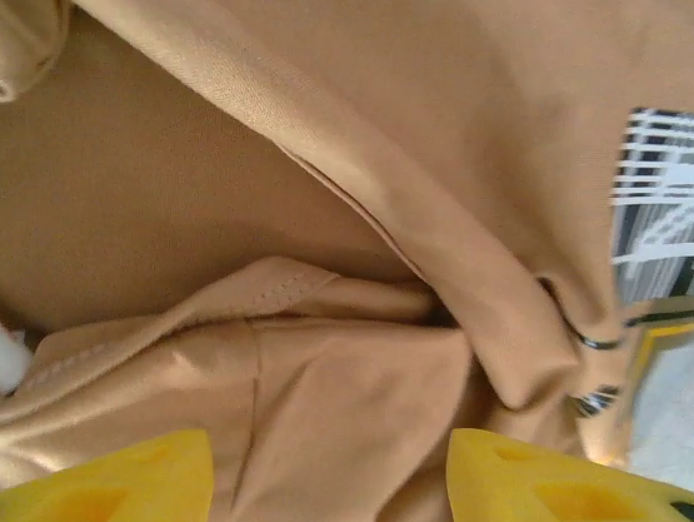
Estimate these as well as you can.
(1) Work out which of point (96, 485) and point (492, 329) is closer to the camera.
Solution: point (96, 485)
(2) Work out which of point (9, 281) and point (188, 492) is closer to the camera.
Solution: point (188, 492)
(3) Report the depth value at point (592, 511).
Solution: 7.0cm
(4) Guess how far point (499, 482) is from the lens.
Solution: 7.0cm
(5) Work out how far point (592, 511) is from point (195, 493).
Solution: 6.2cm
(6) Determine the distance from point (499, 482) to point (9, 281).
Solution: 12.1cm
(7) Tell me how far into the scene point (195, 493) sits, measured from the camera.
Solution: 8.1cm
